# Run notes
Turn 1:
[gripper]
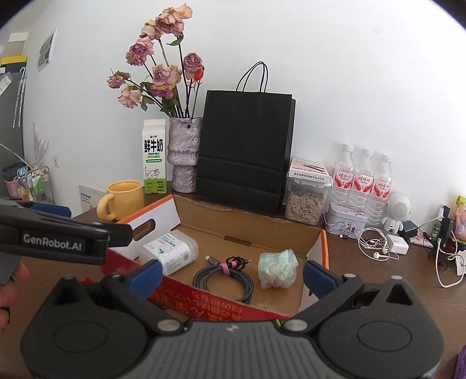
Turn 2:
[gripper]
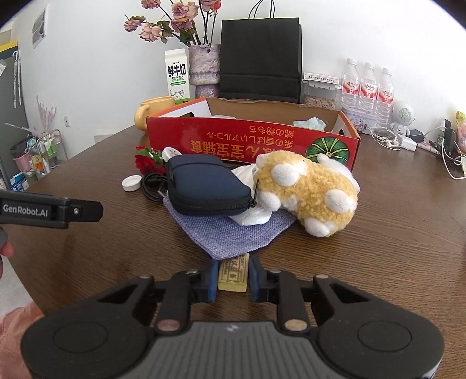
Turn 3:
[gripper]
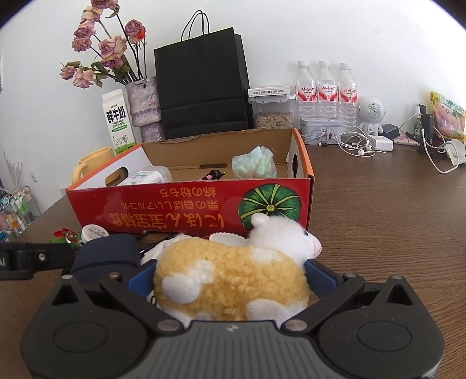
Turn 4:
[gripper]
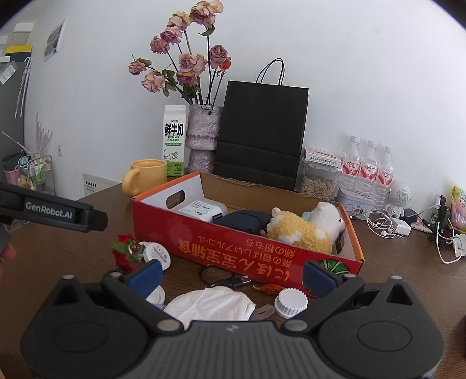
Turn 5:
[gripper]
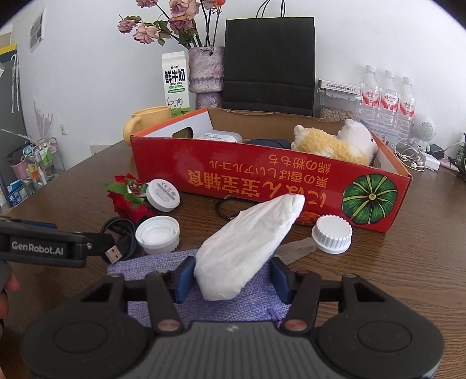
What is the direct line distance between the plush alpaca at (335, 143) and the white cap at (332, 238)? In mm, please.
Approx. 118 millimeters
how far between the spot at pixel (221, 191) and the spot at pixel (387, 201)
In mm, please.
Approx. 180 millimeters
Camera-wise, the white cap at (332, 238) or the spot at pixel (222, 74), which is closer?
The white cap at (332, 238)
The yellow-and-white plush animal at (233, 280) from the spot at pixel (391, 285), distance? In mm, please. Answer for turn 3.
Approx. 75 millimeters
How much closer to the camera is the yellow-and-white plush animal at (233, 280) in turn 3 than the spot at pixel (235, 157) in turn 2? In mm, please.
205 millimeters
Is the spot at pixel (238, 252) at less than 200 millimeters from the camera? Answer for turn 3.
Yep
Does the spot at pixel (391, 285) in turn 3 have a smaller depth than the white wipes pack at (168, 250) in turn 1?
Yep
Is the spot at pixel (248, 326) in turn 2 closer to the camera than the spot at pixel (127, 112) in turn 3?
Yep
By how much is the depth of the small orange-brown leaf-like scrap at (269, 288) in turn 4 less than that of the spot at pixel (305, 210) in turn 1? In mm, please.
290 millimeters
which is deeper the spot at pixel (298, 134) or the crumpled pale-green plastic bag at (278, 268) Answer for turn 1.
The spot at pixel (298, 134)
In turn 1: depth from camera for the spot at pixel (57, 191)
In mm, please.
Approx. 1313 millimeters
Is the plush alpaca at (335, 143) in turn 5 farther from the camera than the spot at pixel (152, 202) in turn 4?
Nope
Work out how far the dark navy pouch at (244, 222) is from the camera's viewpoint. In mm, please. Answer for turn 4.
Approx. 337 millimeters
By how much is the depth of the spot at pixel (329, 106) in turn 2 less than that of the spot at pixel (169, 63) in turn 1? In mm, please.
122 millimeters
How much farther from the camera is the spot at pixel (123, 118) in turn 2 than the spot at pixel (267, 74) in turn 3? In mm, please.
447 millimeters
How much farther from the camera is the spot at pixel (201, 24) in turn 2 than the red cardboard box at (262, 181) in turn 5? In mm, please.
358 millimeters
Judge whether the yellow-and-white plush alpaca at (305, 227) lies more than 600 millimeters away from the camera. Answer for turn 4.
Nope
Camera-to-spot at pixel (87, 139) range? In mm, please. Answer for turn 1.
Approx. 973 millimeters
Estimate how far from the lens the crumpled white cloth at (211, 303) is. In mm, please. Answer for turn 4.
Approx. 215 millimeters
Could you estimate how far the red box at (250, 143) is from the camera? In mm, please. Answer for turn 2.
Approx. 287 millimeters
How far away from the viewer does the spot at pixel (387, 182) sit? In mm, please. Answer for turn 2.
Approx. 293 millimeters
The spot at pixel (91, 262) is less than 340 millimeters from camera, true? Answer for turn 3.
Yep
